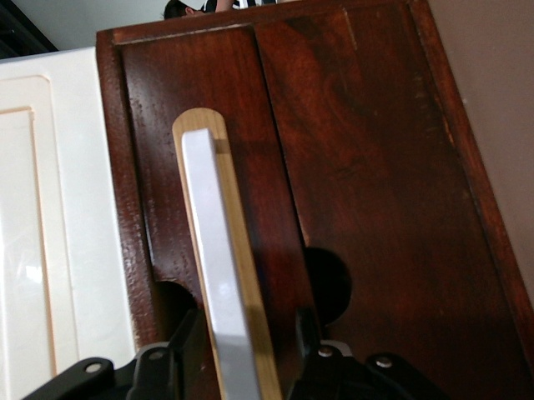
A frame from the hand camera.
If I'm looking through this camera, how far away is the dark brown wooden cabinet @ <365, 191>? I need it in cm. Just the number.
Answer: 17.5
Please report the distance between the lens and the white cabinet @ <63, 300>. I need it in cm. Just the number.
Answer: 16.7
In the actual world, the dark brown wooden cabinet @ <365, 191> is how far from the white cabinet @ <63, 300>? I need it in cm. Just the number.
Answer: 16.9
